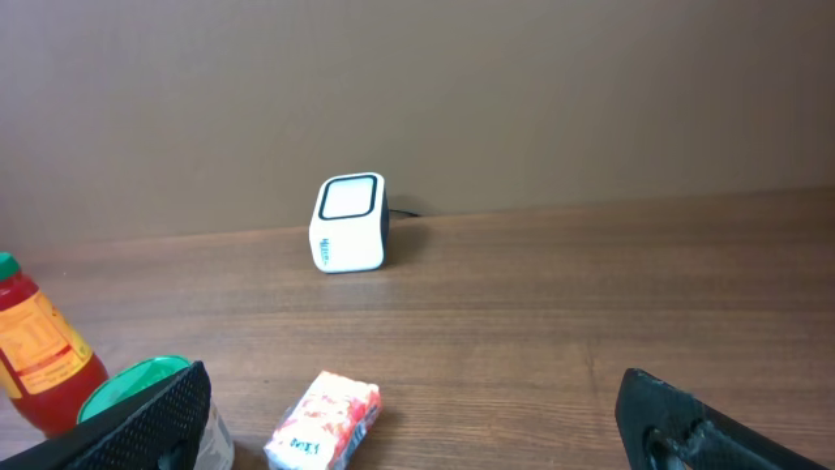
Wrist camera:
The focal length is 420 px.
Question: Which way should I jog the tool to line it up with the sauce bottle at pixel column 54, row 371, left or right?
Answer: For the sauce bottle at pixel column 54, row 371, it's left.

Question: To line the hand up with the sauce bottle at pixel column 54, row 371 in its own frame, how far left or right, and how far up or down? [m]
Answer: Move 0.284 metres to the left and 0.165 metres down.

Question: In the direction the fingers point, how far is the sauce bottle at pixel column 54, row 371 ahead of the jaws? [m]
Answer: 0.181 metres in the pointing direction.

